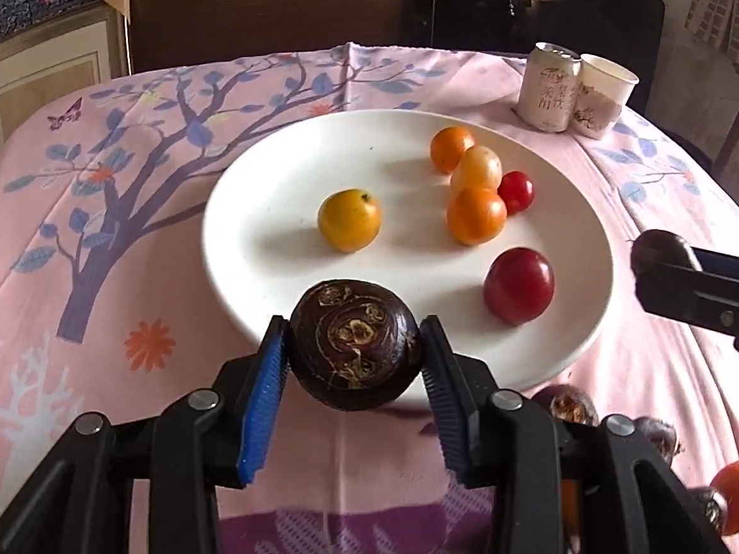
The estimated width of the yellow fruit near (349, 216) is 37 mm.
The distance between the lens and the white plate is 235 mm.
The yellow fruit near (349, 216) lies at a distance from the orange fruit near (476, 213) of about 77 mm.
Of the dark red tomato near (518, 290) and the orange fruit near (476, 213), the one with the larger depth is the orange fruit.
